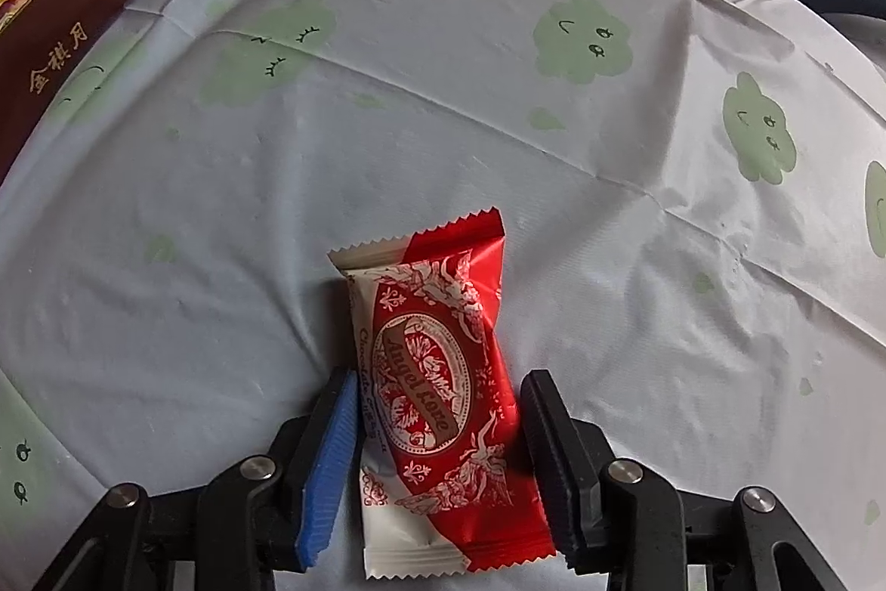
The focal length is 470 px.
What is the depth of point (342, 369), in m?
0.111
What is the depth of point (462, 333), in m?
0.105
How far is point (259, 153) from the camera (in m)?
0.148
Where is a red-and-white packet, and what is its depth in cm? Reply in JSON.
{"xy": [449, 490], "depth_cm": 9.4}
